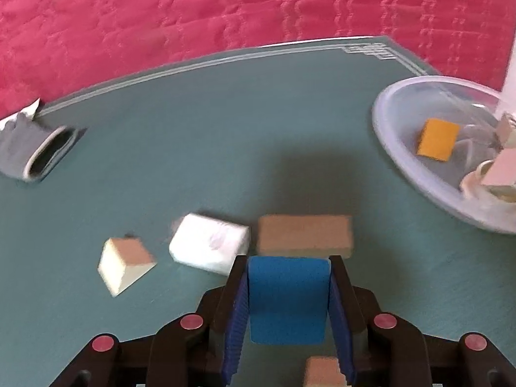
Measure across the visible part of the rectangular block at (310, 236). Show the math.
Physical size ≈ 6.1 cm
Edges: (258, 236), (352, 236)
Size in the image = 352 − 258 = 94 px
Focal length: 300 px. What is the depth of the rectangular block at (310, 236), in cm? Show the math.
Distance = focal length × physical size / size in the image = 300 × 6.1 / 94 = 19.5 cm
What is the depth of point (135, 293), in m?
0.174
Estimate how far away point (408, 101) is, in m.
0.297
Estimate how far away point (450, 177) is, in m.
0.245
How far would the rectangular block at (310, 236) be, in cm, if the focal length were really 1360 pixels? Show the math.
Distance = focal length × physical size / size in the image = 1360 × 6.1 / 94 = 88.3 cm
